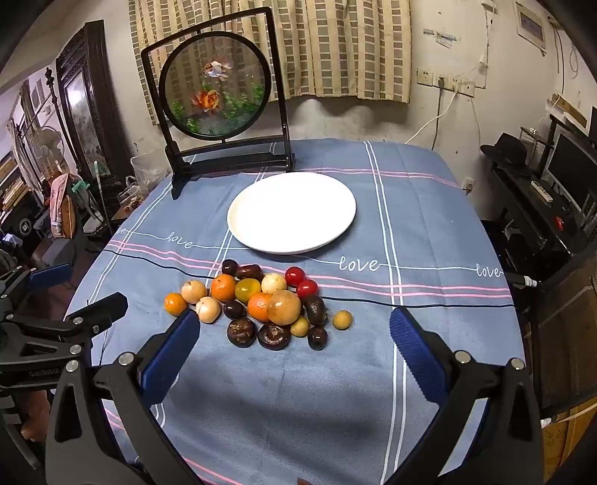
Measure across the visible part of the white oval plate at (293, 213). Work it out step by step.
Real size: about 25.3 cm
Opposite edges: (228, 226), (355, 200)
Size in pixels = sqrt((355 - 228)^2 + (226 - 200)^2) = 130 px
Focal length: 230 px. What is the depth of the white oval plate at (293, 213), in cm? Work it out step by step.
Distance from the camera = focal length * real size / size in pixels = 230 * 25.3 / 130 = 44.8 cm
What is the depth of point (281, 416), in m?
0.218
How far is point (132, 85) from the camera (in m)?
0.926
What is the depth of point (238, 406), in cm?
22.8
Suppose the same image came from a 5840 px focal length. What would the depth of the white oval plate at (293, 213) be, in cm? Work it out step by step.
Distance from the camera = focal length * real size / size in pixels = 5840 * 25.3 / 130 = 1136.6 cm
